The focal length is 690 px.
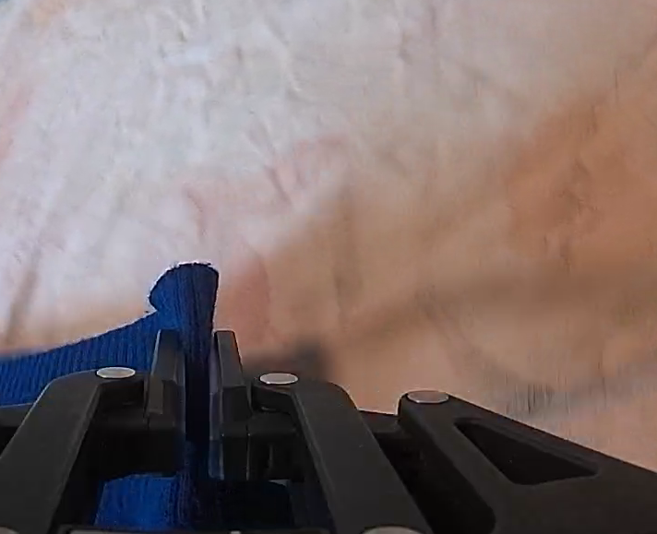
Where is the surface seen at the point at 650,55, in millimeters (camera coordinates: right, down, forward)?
(84, -50, 156)

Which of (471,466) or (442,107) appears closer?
(471,466)

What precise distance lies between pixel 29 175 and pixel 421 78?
22.1 centimetres

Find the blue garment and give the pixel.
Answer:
(36,373)

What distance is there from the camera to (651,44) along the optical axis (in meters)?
0.157

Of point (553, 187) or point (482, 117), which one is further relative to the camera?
point (482, 117)

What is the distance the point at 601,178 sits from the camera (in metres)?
0.151

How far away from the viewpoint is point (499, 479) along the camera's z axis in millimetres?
73

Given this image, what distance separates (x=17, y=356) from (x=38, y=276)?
0.145 ft

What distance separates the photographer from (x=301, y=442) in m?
0.087

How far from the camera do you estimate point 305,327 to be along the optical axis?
181mm

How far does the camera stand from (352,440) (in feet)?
0.274

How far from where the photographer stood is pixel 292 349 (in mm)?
180

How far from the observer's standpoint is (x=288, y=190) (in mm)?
211

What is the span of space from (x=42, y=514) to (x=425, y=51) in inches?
7.09

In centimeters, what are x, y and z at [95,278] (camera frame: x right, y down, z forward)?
(-8.7, 0.5, 24.8)

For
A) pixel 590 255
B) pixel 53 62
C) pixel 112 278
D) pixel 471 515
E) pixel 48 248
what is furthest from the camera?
pixel 53 62

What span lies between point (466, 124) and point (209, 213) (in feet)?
0.303
